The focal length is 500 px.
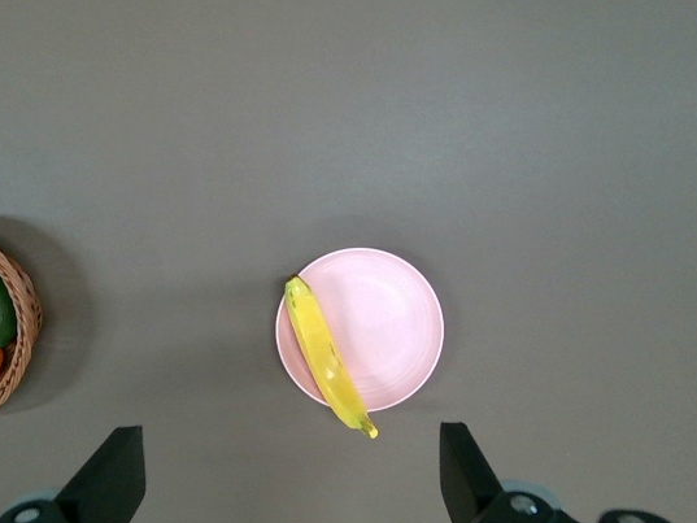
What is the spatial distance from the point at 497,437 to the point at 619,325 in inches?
7.96

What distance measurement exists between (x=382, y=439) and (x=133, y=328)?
340mm

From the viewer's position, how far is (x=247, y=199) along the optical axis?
59.8cm

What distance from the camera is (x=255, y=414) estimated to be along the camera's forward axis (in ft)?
2.061

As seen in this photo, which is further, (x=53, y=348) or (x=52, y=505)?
(x=53, y=348)

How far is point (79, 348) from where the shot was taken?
2.019ft

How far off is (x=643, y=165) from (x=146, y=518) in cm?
75.6

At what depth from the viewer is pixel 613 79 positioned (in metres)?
0.589

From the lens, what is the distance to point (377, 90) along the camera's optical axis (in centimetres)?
58.6

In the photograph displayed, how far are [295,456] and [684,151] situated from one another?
59.5 centimetres

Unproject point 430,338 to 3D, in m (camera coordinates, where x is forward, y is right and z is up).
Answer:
(0.603, 0.096, -0.091)

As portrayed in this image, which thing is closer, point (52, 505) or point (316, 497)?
point (52, 505)

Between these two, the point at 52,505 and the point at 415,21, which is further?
the point at 415,21

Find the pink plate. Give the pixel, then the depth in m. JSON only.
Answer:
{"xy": [392, 319], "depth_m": 0.609}

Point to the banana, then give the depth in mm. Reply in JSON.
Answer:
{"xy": [330, 360], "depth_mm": 575}

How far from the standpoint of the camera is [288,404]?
2.059ft

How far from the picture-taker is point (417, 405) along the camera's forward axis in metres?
0.629

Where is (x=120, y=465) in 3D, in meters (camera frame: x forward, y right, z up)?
(0.129, -0.060, -0.053)

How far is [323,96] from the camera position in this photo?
586 mm
